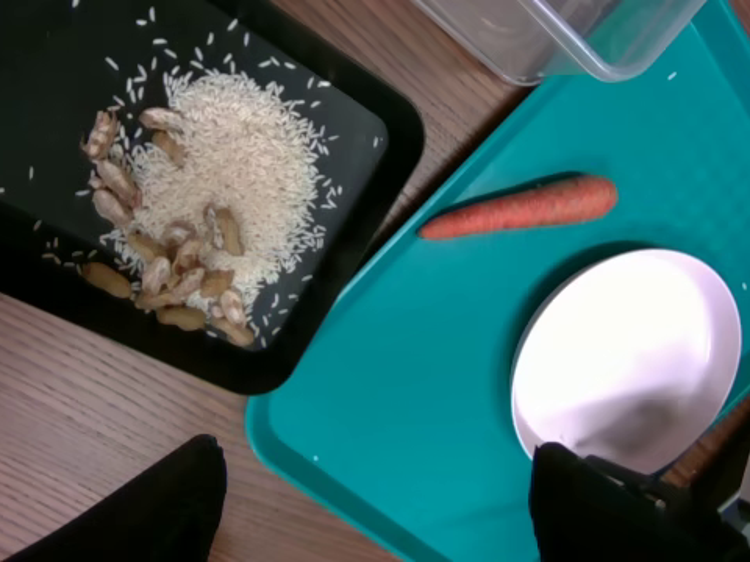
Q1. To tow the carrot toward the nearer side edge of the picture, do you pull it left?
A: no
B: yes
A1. A

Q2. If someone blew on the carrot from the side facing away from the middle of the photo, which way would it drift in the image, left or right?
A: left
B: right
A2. A

